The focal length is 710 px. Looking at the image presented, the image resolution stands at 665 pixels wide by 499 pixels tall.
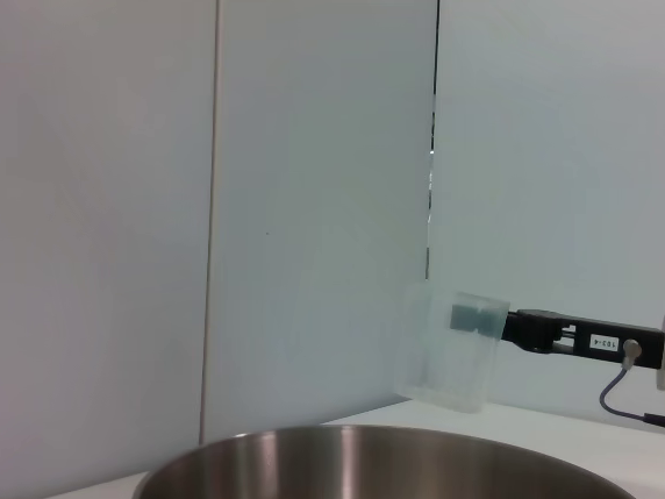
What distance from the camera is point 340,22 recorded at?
0.796 m

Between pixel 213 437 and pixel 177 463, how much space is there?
336 mm

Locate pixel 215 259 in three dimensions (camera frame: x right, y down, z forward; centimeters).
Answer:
(-10.9, 1.0, 66.0)

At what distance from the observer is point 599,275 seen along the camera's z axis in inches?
32.55

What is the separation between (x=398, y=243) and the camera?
0.901 metres

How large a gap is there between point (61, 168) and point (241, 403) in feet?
0.940

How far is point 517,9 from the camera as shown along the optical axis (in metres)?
0.899

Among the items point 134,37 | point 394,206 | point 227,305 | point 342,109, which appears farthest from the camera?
point 394,206

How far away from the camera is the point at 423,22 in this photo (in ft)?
3.067

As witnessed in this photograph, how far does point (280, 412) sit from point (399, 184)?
0.331m

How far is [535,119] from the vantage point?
2.883ft

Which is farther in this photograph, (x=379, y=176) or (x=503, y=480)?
(x=379, y=176)

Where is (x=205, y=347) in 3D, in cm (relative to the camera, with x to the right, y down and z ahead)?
(-11.7, 9.0, 65.3)

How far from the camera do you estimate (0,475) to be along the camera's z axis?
513 millimetres

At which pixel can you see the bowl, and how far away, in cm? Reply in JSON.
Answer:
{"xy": [386, 477], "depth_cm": 39.9}

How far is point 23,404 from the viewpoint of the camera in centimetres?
52.3

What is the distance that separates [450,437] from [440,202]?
0.594 metres

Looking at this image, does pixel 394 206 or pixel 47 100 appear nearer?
pixel 47 100
